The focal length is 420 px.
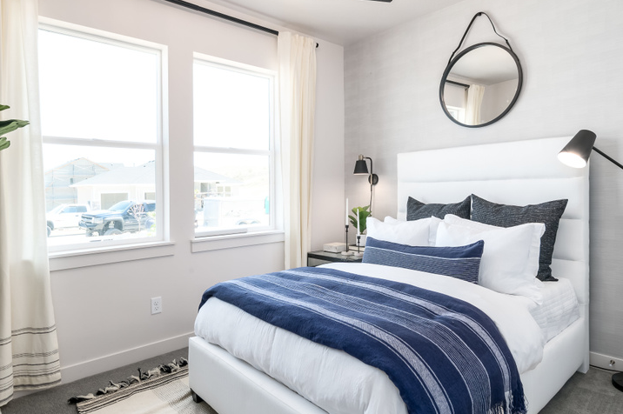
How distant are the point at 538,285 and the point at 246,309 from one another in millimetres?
1598

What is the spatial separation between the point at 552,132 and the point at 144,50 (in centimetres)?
296

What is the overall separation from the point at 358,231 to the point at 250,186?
106cm

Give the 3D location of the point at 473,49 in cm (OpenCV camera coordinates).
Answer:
(128, -125, 323)

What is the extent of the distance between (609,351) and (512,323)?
53.1 inches

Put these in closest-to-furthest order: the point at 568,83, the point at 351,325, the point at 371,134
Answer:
the point at 351,325 → the point at 568,83 → the point at 371,134

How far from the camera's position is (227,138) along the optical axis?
140 inches

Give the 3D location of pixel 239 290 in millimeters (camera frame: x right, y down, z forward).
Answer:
(-371, 422, 2217)

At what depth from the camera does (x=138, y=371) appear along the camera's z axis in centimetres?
280

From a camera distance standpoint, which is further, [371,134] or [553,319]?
[371,134]

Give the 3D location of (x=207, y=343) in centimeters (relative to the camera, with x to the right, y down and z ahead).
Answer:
(-55, 71, 229)

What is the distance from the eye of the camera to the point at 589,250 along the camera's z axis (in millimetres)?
2762

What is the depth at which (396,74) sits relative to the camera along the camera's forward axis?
3821mm

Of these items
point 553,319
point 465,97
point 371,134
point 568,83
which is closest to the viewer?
point 553,319

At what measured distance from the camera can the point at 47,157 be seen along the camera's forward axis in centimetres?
267

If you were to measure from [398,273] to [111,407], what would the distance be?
1731mm

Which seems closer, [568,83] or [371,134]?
[568,83]

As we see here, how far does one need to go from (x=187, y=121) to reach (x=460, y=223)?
82.0 inches

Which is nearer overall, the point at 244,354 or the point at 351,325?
the point at 351,325

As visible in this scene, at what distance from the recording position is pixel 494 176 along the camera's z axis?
3.04 meters

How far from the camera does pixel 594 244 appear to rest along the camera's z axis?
9.03 feet

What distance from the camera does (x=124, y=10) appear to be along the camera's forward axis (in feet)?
9.17

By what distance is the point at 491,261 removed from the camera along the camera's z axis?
2.33 metres
